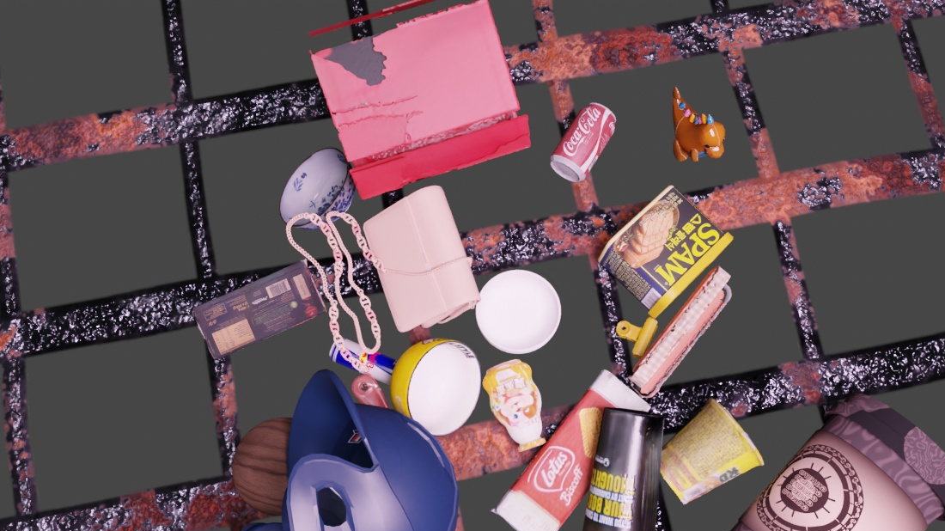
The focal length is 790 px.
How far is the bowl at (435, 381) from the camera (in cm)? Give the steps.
Endpoints: (436, 338), (436, 436)
Real size ≈ 11.8 cm
Apparent size = 436 − 338 = 98 px
Distance from the camera = focal length × real size / apparent size = 790 × 11.8 / 98 = 95.1 cm
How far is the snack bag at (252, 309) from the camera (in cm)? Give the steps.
Endpoints: (202, 335), (316, 285)
Real size ≈ 15.7 cm
Apparent size = √((316 − 202)² + (335 − 285)²) = 124 px
Distance from the camera = focal length × real size / apparent size = 790 × 15.7 / 124 = 100.0 cm
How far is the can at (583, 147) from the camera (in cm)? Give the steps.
Endpoints: (606, 107), (561, 177)
Real size ≈ 11.0 cm
Apparent size = √((606 − 561)² + (177 − 107)²) = 83 px
Distance from the camera = focal length × real size / apparent size = 790 × 11.0 / 83 = 104.7 cm
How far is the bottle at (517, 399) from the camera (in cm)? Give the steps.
Endpoints: (502, 362), (532, 448)
Real size ≈ 11.2 cm
Apparent size = √((532 − 502)² + (448 − 362)²) = 91 px
Distance from the camera = focal length × real size / apparent size = 790 × 11.2 / 91 = 97.2 cm
